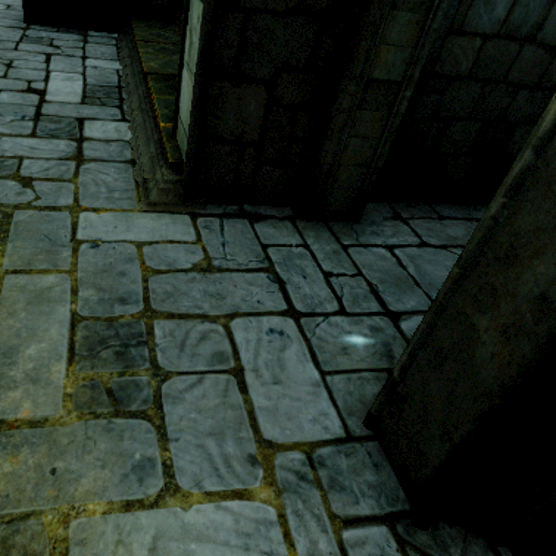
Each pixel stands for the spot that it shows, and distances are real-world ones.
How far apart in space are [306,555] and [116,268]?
2072 mm

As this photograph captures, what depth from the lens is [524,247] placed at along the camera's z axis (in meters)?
1.74

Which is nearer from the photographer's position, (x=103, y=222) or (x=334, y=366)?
(x=334, y=366)

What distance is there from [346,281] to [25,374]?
90.1 inches

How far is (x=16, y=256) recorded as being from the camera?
2.95m

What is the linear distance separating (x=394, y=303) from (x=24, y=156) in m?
3.42

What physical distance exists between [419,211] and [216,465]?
3498mm

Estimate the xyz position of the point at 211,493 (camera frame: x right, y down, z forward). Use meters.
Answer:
(-0.30, 0.96, 2.05)

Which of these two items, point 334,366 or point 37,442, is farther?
point 334,366

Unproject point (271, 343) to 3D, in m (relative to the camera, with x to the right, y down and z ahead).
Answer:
(-0.05, 0.41, 2.90)

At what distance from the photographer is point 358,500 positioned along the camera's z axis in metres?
2.22

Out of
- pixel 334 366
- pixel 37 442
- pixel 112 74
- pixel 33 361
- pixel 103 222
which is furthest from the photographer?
pixel 112 74

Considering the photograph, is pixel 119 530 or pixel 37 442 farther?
pixel 37 442

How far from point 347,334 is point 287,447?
100cm

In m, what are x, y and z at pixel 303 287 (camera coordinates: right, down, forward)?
(0.17, 0.07, 3.43)

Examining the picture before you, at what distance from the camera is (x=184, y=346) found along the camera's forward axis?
2700mm

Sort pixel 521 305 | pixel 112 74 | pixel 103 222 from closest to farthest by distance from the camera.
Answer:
pixel 521 305 → pixel 103 222 → pixel 112 74

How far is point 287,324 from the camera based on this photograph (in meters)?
3.07

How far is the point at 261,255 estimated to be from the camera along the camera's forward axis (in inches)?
143

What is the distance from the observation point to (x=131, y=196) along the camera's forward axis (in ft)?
12.8

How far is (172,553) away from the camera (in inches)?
71.3

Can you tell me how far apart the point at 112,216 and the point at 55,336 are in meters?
1.35

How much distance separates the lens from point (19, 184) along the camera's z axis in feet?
12.0
